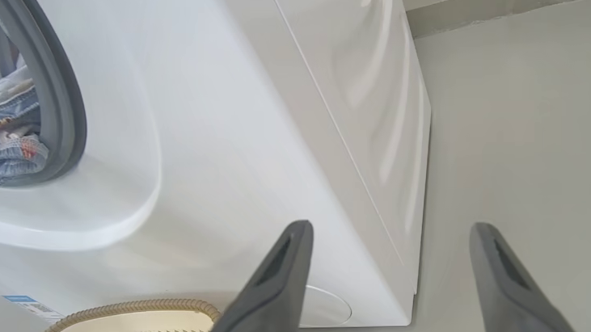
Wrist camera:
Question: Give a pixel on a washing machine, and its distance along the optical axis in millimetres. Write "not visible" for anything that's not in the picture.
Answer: (225, 81), 228 mm

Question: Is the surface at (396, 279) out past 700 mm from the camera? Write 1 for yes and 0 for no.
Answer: 0

